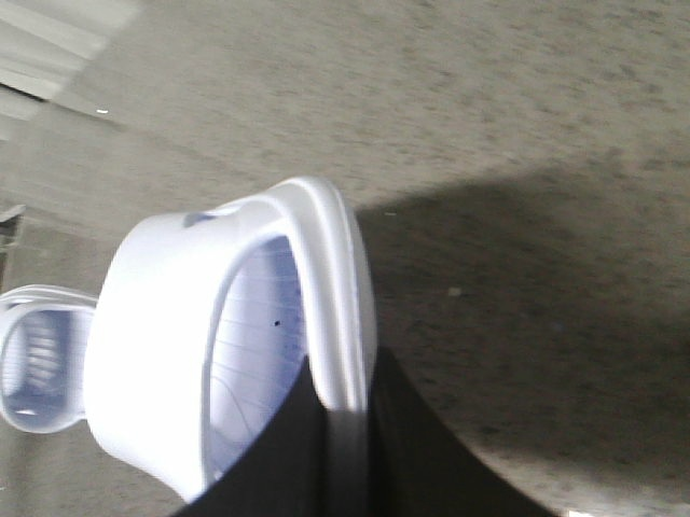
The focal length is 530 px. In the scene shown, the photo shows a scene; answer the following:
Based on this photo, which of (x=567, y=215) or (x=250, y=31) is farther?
(x=250, y=31)

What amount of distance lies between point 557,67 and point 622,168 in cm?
5.4

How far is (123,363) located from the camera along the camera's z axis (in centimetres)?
14.9

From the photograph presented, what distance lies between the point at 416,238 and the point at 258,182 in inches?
6.10

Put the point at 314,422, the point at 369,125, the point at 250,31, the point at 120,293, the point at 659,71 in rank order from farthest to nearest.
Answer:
the point at 250,31 > the point at 369,125 > the point at 659,71 > the point at 120,293 > the point at 314,422

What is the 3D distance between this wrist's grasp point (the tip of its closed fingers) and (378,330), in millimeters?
136

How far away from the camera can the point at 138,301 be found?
0.152 meters

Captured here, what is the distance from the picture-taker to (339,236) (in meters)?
0.108

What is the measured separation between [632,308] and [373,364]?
113 mm

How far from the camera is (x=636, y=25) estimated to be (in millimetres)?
195

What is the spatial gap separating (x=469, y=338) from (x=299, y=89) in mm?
214

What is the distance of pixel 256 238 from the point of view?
0.131m

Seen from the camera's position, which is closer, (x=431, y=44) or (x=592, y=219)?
(x=592, y=219)

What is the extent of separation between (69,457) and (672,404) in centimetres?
50.9

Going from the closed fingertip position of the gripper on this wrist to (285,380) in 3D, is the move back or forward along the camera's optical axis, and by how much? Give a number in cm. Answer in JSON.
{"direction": "forward", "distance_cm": 5.1}

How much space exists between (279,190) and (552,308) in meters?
0.117

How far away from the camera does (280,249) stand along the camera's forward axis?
0.166 meters

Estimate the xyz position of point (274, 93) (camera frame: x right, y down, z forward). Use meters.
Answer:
(-0.053, -0.109, 0.374)

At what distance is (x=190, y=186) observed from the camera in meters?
0.441

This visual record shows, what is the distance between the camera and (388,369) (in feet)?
0.337

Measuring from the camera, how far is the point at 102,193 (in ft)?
1.973

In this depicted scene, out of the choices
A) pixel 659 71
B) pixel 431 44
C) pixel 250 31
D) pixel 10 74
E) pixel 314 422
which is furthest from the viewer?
pixel 10 74

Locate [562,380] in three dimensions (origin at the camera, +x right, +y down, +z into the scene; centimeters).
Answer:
(7.4, 4.6, 18.5)

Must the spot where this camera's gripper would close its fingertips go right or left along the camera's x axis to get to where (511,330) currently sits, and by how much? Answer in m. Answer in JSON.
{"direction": "right", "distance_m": 0.061}

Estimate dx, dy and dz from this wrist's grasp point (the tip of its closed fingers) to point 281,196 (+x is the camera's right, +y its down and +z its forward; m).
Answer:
(-0.017, -0.044, 0.007)

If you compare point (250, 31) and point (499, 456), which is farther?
point (250, 31)

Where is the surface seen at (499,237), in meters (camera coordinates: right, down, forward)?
(0.061, -0.004, 0.216)
